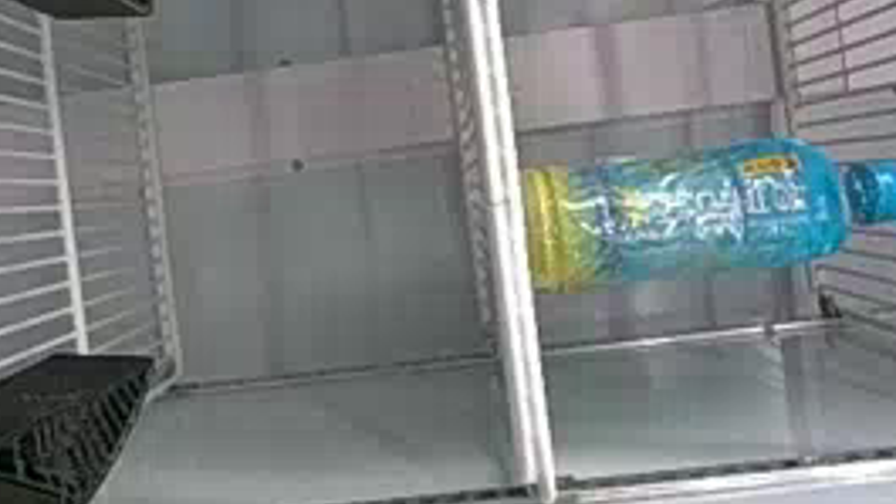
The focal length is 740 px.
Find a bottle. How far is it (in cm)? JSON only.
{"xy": [752, 204], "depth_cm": 35.1}
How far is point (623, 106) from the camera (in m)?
0.637
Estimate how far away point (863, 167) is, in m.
0.367
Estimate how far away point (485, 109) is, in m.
0.311
